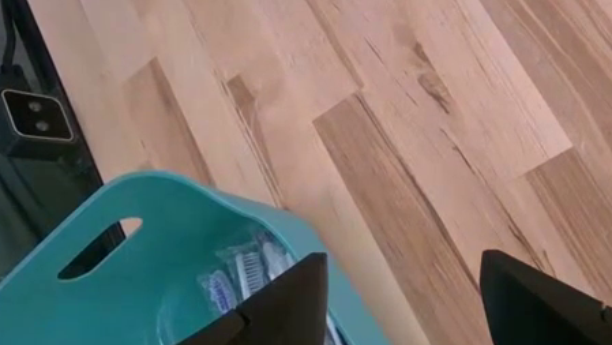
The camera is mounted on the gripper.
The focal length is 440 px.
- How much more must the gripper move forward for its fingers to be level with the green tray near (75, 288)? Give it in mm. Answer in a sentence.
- Moving straight along its axis, the tool tip reaches the level of the green tray near (75, 288) after 122 millimetres.
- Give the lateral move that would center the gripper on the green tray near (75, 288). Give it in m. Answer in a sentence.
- For the fingers to line up with the green tray near (75, 288), the hand should shift 0.182 metres to the left.
